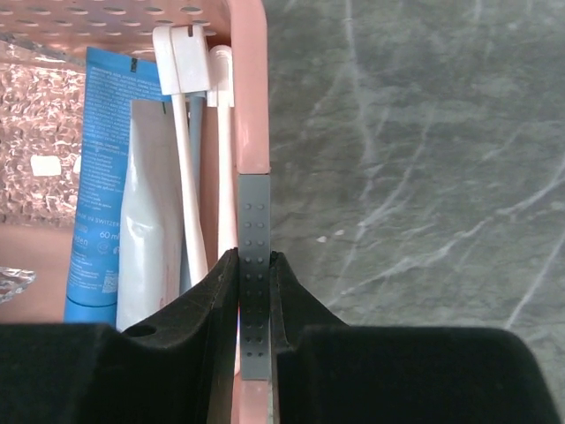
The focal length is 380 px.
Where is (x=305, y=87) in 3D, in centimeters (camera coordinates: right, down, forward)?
(1.2, -6.5, 20.0)

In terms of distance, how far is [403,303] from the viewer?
229 millimetres

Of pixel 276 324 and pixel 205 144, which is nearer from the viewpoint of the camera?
pixel 276 324

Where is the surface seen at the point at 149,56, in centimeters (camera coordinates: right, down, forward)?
(-6.7, -7.8, 18.9)

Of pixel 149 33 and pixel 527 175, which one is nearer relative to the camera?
pixel 149 33

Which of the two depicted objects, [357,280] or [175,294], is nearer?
[175,294]

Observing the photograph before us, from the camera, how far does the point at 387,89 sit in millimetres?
201

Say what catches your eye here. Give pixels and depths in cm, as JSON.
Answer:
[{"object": "toothbrush", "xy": [190, 177], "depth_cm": 17.3}]

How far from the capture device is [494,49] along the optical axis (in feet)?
0.645

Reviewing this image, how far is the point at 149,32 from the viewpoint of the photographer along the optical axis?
0.535 ft

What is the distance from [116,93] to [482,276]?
222 mm

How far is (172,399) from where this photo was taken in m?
0.055

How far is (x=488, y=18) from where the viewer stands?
7.61 inches

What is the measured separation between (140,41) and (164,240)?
0.310ft

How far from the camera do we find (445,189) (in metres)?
0.213

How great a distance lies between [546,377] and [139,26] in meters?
0.299

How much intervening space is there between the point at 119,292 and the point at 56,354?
0.175m

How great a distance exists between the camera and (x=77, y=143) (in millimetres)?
203
